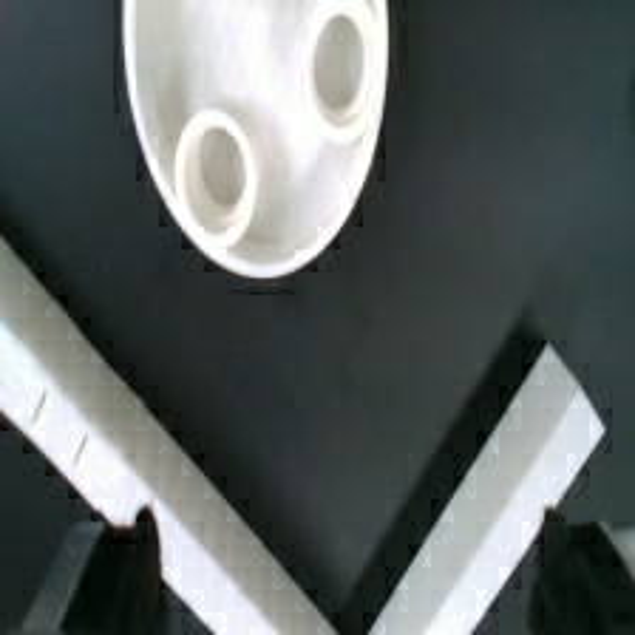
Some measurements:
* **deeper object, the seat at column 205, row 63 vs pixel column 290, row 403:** Pixel column 290, row 403.
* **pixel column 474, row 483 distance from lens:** 25 centimetres.
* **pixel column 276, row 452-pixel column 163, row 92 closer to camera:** Pixel column 163, row 92.
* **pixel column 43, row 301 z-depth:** 21 centimetres.
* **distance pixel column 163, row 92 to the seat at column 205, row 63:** 2 centimetres.
